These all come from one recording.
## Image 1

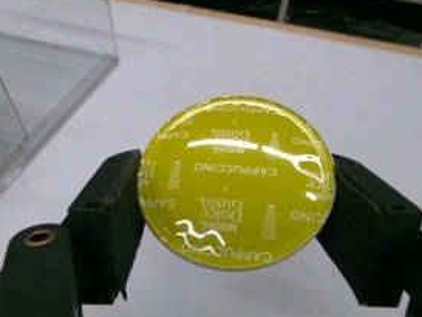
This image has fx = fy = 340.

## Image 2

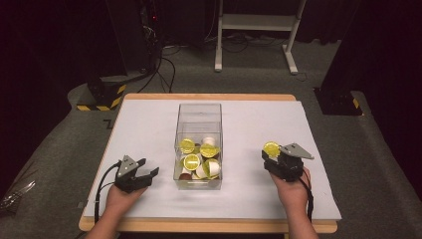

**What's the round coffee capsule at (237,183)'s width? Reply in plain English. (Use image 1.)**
50 millimetres

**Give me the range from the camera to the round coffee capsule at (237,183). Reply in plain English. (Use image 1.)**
Somewhere near 85 millimetres.

